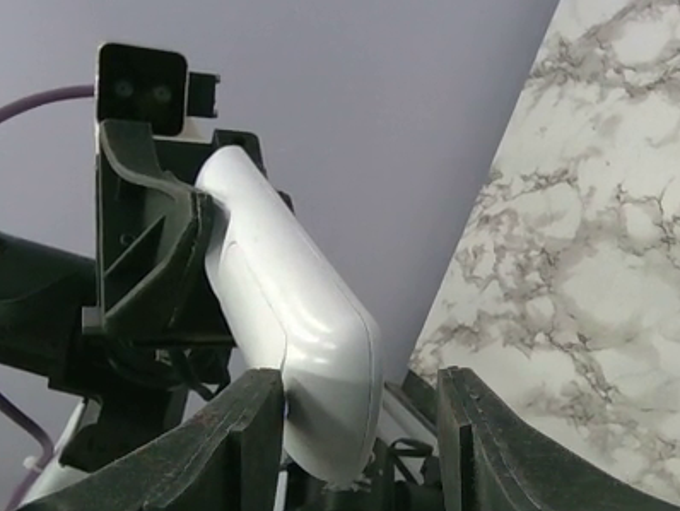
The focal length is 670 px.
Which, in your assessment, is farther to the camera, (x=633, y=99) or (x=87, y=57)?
(x=87, y=57)

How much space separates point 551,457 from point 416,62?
0.709 metres

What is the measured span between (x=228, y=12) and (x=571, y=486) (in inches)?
27.45

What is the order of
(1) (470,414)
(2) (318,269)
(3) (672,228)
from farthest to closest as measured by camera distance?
(3) (672,228) → (2) (318,269) → (1) (470,414)

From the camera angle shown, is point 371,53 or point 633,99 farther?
point 371,53

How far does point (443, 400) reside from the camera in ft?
0.417

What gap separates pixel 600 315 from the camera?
1.513 ft

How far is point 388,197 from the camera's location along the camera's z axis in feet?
2.499

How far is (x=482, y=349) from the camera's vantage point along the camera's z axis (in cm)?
60.0

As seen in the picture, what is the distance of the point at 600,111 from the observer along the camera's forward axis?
1.861ft

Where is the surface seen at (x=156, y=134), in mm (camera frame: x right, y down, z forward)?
(-91, -60, 345)

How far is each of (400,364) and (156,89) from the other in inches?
20.45

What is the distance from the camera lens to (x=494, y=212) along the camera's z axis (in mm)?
686

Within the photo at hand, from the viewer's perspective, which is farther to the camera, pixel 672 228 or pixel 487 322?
pixel 487 322

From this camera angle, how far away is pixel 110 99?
0.332m

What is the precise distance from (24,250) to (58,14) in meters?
0.401

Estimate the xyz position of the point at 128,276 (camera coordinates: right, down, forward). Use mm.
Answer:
(-81, 8, 264)

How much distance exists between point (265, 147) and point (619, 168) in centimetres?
36.8

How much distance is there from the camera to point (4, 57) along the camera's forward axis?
0.661m

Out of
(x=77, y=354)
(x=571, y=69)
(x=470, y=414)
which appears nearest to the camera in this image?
(x=470, y=414)

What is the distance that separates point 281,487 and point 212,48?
0.450m

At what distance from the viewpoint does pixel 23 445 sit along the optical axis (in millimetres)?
701

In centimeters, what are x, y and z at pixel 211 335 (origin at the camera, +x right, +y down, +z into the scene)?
(-5.2, 3.3, 27.7)
